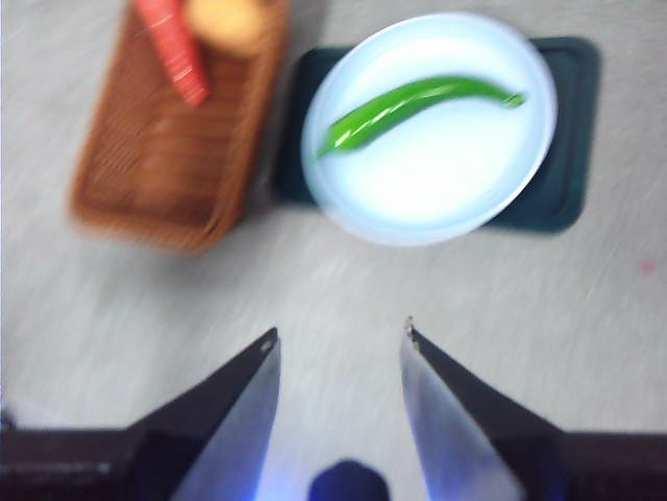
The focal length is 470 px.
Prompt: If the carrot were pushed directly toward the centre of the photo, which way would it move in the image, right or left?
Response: right

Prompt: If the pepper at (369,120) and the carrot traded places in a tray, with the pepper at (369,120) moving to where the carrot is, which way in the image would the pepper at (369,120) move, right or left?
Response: left

